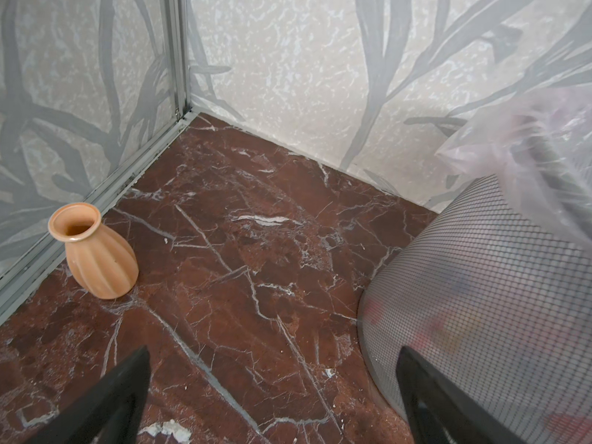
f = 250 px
the terracotta vase at (99, 257) depth estimate: 22 centimetres.
range delta the surface at (415, 189) minus the grey bin at (476, 288): 36 centimetres.
the surface at (531, 191) camera depth: 15 centimetres.
the surface at (279, 102) distance from viewpoint: 51 centimetres.
Distance (the grey bin at (476, 288), the surface at (371, 137)): 37 centimetres.
estimated depth of the surface at (524, 151): 16 centimetres.
the surface at (58, 137) distance to camera: 31 centimetres.
more distant: the surface at (154, 340) or the surface at (371, 137): The surface at (371, 137).
